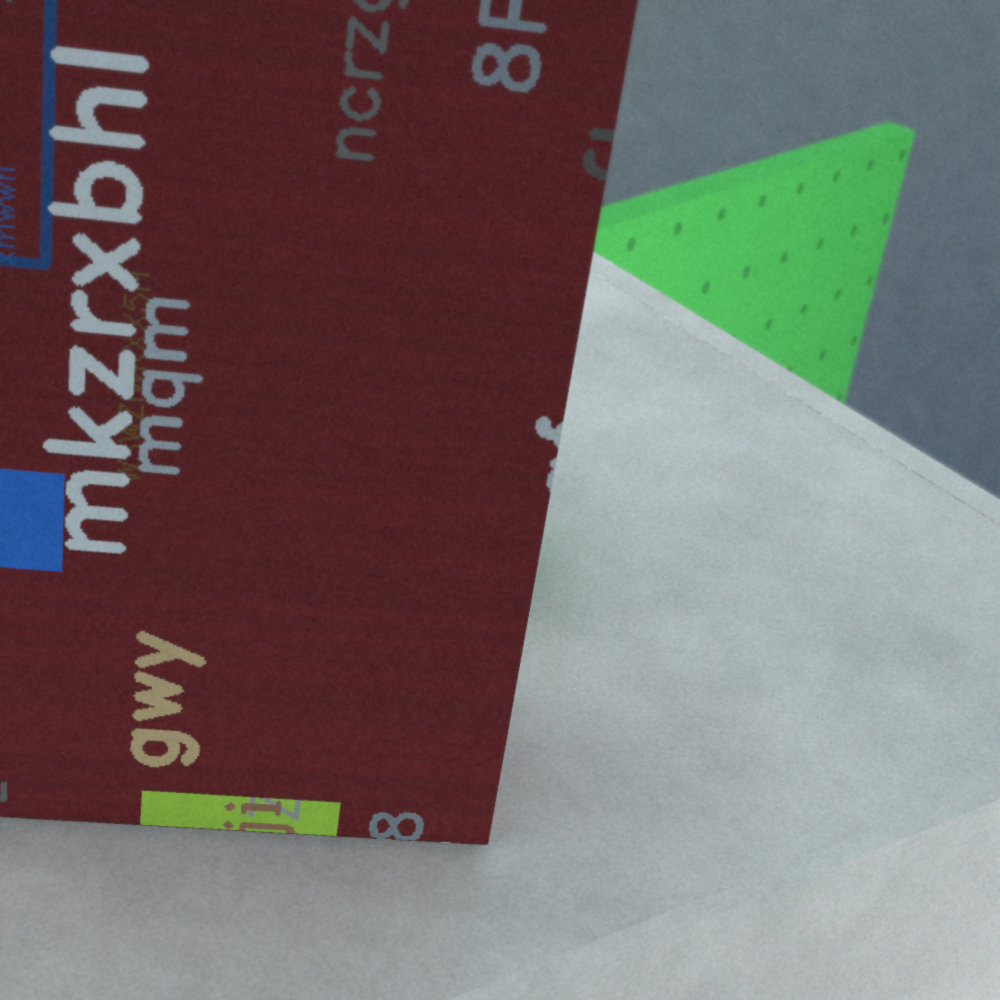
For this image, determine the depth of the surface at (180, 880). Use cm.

About 25.1 cm

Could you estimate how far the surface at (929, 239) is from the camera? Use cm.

About 293.0 cm

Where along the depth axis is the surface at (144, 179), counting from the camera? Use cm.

About 21.2 cm

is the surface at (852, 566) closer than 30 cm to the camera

No

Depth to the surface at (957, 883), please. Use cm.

About 30.3 cm

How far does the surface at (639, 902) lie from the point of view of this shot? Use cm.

About 26.1 cm

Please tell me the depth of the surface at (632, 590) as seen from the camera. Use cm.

About 34.1 cm

